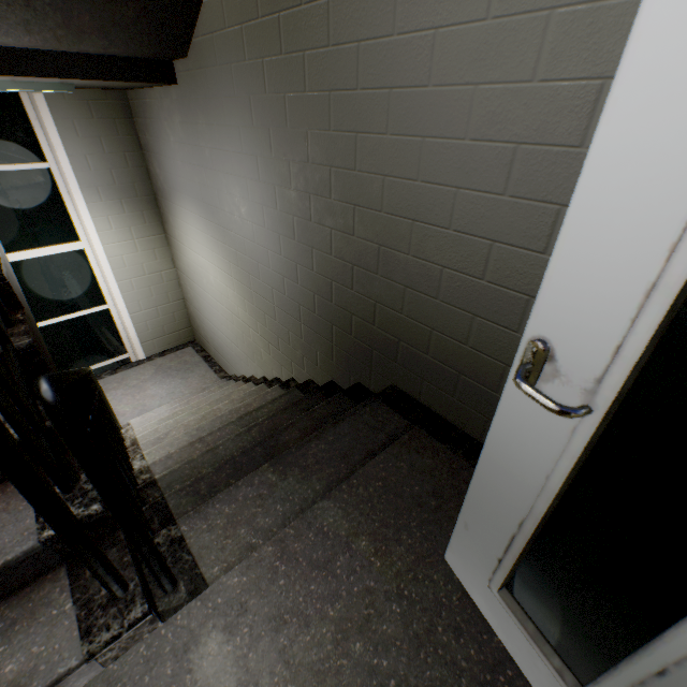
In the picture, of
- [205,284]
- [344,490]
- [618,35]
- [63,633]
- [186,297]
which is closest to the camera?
[618,35]

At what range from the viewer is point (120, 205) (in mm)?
4285

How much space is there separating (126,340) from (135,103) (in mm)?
3107

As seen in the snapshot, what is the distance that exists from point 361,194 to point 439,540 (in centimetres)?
164

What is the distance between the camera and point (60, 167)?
3.83 m

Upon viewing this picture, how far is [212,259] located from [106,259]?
5.64 ft

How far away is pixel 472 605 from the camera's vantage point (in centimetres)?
120

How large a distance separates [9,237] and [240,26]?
375 centimetres

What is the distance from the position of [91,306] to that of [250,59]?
410 centimetres

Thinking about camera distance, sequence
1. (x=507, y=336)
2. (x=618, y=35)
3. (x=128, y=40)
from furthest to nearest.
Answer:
(x=128, y=40) → (x=507, y=336) → (x=618, y=35)

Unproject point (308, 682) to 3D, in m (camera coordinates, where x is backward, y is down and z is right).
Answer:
(-1.04, 1.02, -0.11)

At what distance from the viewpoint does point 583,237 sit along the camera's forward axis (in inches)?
23.4

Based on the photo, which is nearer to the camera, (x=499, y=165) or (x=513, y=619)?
(x=513, y=619)

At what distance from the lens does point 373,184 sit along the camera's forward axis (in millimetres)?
1704

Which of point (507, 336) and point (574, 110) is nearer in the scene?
point (574, 110)

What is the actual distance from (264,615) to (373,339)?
4.74 ft

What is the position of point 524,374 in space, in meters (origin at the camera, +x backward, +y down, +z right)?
(-0.71, 0.06, 0.37)

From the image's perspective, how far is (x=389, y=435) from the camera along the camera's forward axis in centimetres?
183

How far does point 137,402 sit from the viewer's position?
14.8 feet

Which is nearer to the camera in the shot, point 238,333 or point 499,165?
point 499,165

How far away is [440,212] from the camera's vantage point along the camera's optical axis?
4.86 ft

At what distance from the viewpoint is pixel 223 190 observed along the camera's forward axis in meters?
2.96

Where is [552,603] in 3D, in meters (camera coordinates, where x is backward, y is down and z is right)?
(-0.90, 0.69, 0.55)
